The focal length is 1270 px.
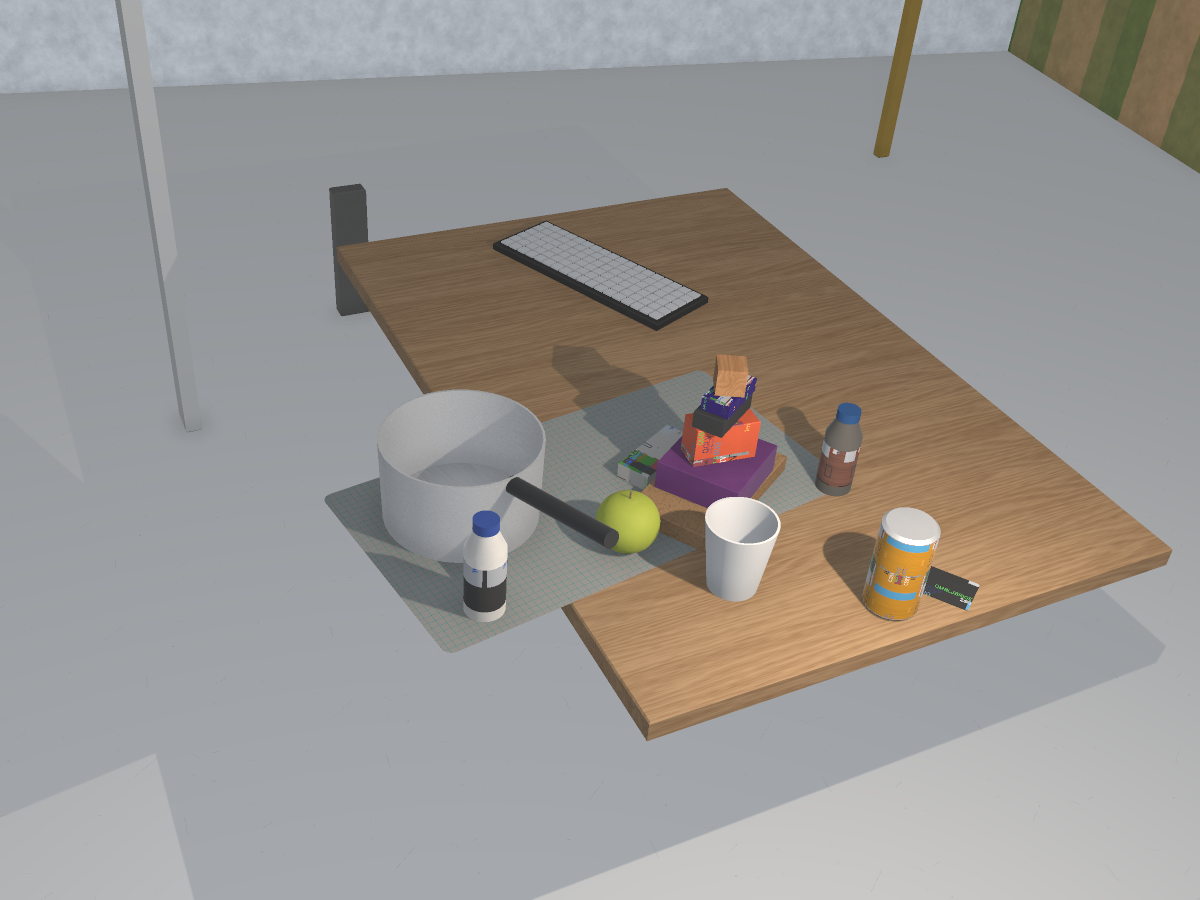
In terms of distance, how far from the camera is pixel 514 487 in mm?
1446

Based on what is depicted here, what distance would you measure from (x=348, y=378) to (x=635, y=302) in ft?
4.319

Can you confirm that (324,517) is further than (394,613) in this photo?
Yes

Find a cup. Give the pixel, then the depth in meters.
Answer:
(737, 560), 1.434 meters

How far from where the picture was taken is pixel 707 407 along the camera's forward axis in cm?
153.3

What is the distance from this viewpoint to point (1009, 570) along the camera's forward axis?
1.562m

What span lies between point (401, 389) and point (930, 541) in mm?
1914

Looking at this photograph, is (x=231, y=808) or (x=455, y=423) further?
(x=231, y=808)

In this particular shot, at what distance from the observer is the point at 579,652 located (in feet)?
7.971

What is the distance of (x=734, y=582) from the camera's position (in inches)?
57.48

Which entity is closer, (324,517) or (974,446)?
(974,446)

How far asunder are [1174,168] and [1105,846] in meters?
3.194

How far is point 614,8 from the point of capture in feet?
15.981

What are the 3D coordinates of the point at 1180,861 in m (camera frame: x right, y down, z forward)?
(0.975, 0.691, 2.135)

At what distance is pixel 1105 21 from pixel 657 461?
4120 millimetres

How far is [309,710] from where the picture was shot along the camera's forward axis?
2268mm

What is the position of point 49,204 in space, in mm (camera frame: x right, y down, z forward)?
(-1627, -726, 3755)

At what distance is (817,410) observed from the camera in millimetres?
1818

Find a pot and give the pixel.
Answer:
(467, 456)
